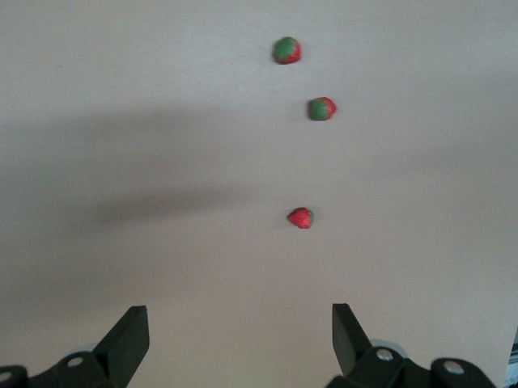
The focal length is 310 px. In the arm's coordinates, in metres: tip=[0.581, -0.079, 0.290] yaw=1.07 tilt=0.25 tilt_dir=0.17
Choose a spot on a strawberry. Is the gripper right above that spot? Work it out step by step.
Strawberry: at (286, 50)
Spot straight below the gripper: (217, 173)
Gap right in the picture ≈ 0.093 m
Gap up in the picture ≈ 0.158 m
Picture right, in the arm's axes = (cos(yaw), sin(yaw)) = (cos(1.07), sin(1.07)) = (0.480, 0.877)
Picture up, in the arm's axes = (-sin(yaw), cos(yaw)) = (-0.877, 0.480)
Move = gap right × picture right + gap up × picture up = 0.093 × (0.480, 0.877) + 0.158 × (-0.877, 0.480) = (-0.094, 0.157) m
New position = tip + move = (0.581, -0.079) + (-0.094, 0.157) = (0.487, 0.078) m
Length of the move = √((-0.094)² + 0.157²) = 0.183 m
Lined up (within 0.02 m)? 0.183 ≥ 0.02, so no
